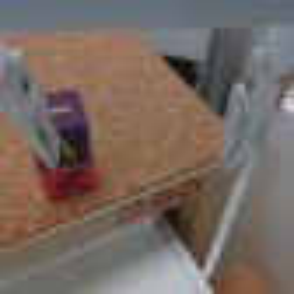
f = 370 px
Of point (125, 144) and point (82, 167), point (125, 144) is lower.
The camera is 23 centimeters above the work surface.
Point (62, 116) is 7 centimeters above the work surface.
